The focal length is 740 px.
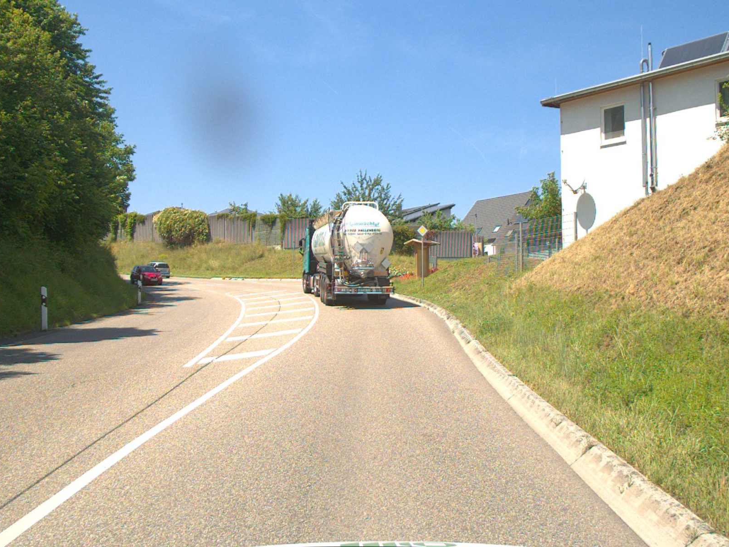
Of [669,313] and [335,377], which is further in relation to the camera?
[335,377]

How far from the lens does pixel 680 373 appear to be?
7.47 meters

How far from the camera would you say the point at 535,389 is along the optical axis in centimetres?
890

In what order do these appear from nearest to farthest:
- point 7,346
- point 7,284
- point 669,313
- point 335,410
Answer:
point 335,410 < point 669,313 < point 7,346 < point 7,284

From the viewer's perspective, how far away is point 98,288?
97.2 ft

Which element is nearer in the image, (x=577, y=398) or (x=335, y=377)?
(x=577, y=398)

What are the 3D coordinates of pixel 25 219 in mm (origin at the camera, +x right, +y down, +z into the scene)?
(-11248, -1720, 24354)

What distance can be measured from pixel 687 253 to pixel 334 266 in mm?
17775

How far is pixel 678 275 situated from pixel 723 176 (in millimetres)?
2937

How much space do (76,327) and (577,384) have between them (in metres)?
15.8

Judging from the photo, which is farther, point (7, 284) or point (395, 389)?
point (7, 284)

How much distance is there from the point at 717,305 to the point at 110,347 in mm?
11176

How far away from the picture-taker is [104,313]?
2475 centimetres

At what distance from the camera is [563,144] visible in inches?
1010

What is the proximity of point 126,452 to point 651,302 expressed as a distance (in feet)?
24.1

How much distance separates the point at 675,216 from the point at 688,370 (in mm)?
5677

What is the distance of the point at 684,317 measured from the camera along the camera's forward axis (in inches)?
356

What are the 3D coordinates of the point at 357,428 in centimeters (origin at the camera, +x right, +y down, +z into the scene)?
(-7, 149, 742)

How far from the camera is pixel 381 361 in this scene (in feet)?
42.5

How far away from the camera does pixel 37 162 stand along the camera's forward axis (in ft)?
85.2

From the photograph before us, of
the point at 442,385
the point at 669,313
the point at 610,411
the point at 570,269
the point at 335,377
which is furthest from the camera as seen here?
the point at 570,269

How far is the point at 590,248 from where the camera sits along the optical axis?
648 inches

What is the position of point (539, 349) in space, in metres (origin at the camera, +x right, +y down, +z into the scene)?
(2.62, 1.09, 11.06)
